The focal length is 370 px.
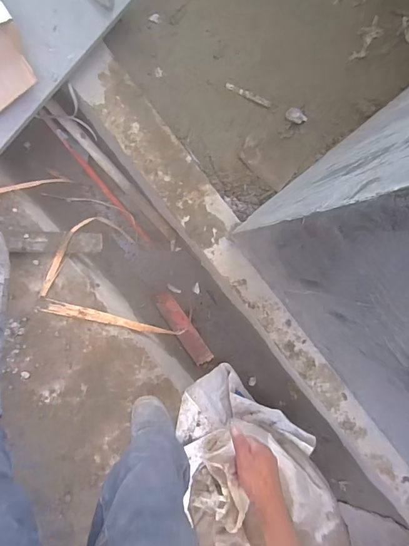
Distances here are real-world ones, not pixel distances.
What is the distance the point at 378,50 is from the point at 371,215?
1018 mm

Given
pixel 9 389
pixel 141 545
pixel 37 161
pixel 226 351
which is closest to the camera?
pixel 141 545

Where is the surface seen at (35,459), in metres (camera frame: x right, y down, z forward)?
(-0.469, 0.515, 1.019)

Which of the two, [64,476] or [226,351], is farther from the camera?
[226,351]

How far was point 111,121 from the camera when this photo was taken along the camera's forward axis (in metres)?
0.978

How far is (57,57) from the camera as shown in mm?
907

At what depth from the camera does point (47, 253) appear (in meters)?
1.004

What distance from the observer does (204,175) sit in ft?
3.396

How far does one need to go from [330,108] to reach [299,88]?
109 millimetres

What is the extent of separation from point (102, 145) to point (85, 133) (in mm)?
61

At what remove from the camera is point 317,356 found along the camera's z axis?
1.096 meters

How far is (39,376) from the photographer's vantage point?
101.8 cm

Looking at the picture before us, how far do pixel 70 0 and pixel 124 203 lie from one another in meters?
0.532

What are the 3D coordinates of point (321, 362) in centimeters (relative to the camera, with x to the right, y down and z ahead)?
(34.8, 26.8, 109.8)

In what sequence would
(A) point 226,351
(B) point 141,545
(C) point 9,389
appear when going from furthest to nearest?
(A) point 226,351 > (C) point 9,389 > (B) point 141,545

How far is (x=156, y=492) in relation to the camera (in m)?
0.541

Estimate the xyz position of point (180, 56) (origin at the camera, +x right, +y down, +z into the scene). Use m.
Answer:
(-0.067, -0.606, 1.028)

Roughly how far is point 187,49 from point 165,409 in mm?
1009

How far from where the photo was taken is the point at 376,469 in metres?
1.150

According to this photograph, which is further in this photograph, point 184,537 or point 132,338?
point 132,338

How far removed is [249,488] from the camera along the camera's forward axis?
1.911 ft

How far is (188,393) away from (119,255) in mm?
496
